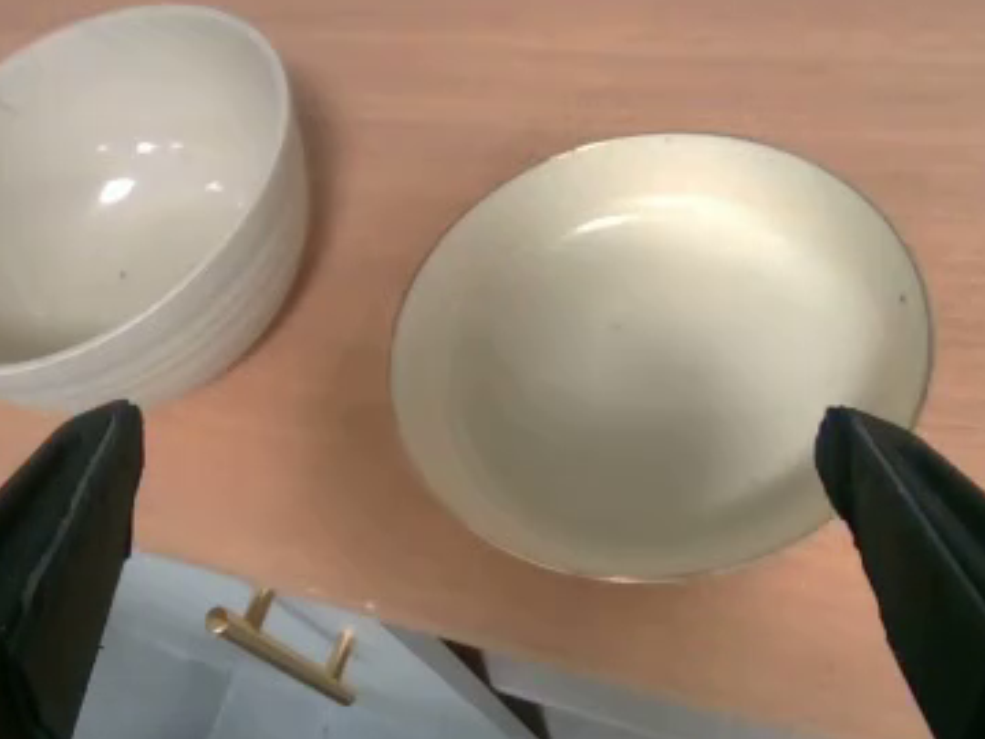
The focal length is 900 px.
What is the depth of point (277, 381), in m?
0.346
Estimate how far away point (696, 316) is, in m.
0.298
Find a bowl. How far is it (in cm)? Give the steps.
Position in the image: (671, 299)
Edges: (392, 357), (931, 357)
Size in pixels = 931 - 392 = 539 px
Actual size ≈ 16.8 cm
Distance = focal length * actual size / size in pixels = 900 * 16.8 / 539 = 28.1 cm
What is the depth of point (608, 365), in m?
0.302
